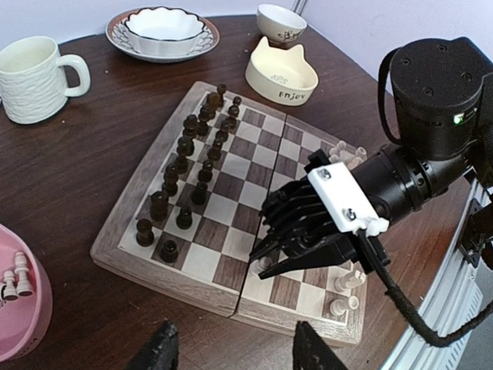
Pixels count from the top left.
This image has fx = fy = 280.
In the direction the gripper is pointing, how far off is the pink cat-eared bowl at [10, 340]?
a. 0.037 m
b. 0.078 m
a
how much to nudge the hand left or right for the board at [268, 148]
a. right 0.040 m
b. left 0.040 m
a
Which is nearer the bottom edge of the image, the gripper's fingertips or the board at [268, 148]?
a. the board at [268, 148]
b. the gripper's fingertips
b
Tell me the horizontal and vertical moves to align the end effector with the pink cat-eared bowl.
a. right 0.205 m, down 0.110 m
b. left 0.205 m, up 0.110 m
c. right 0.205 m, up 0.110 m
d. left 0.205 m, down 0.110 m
d
